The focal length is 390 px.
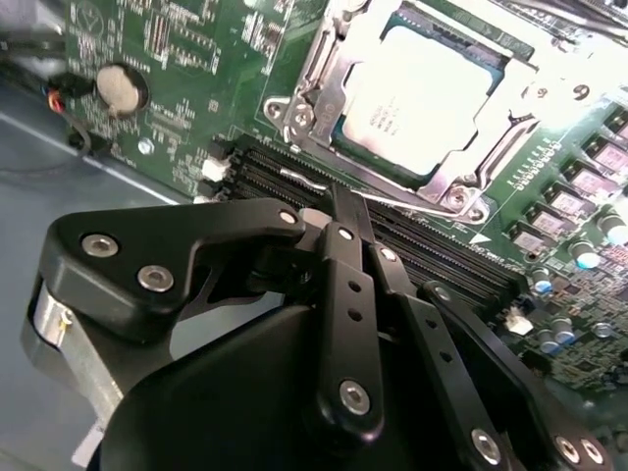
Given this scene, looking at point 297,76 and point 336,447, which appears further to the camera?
point 297,76

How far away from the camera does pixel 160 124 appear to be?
17.9 centimetres

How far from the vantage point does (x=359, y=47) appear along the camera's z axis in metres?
0.133

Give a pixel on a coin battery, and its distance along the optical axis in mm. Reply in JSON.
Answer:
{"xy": [121, 88], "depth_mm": 166}

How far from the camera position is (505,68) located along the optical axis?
0.415ft

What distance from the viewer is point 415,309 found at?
0.325ft

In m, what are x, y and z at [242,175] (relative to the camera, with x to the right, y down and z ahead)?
(-0.031, -0.026, 0.175)

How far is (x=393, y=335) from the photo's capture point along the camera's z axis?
3.87 inches

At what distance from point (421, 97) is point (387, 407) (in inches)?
4.12

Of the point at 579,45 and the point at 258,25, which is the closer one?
the point at 579,45

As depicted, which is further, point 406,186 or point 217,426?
point 406,186

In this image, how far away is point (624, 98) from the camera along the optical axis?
0.419 feet

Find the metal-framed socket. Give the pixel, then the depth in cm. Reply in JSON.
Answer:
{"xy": [295, 117], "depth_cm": 15.4}

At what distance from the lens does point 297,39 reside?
143 mm

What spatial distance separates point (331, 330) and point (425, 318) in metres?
0.032

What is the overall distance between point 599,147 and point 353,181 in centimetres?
9.0

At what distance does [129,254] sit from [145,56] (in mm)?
122

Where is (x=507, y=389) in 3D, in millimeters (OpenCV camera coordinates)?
(48, 39, 95)

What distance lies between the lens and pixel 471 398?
7.7cm

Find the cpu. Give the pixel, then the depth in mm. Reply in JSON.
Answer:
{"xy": [424, 96], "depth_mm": 136}
